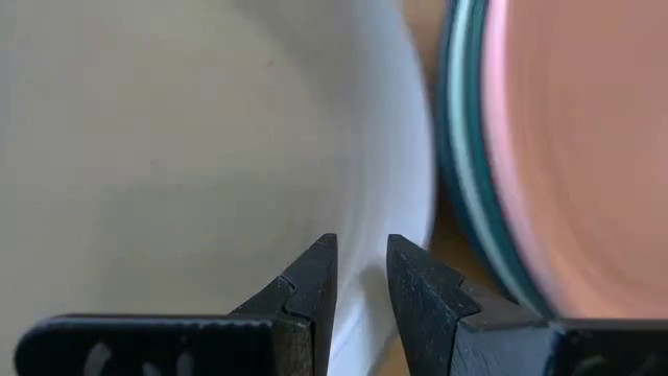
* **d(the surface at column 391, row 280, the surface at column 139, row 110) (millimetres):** 109
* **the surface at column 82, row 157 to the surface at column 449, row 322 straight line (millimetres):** 132
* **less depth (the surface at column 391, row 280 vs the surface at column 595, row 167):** surface at column 391, row 280
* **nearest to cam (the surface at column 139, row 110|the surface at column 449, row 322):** surface at column 449, row 322
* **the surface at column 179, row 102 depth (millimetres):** 127
